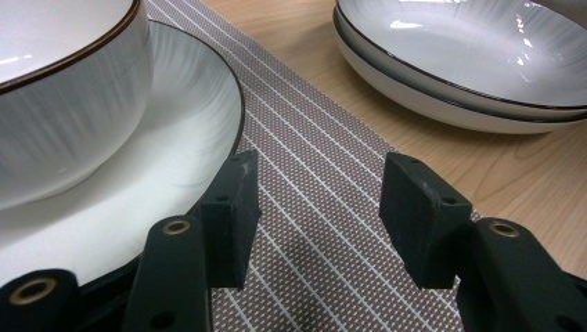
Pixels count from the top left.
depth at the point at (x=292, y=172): 6 inches
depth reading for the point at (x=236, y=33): 9 inches
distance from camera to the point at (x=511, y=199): 6 inches
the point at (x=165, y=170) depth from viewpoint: 5 inches
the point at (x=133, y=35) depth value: 4 inches
